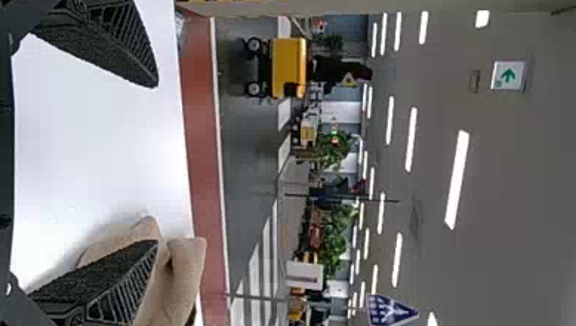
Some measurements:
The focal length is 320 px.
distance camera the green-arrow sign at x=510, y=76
about 2.67 meters

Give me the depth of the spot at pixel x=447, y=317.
about 4.22 meters

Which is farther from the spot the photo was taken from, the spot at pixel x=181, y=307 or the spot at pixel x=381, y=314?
the spot at pixel x=381, y=314

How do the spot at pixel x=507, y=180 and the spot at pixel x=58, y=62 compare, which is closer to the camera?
the spot at pixel x=58, y=62

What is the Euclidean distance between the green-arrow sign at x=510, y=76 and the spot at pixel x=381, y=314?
about 2.45 meters

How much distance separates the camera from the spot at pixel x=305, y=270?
about 7.69 meters

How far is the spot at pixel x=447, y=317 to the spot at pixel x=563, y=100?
about 3.17 meters

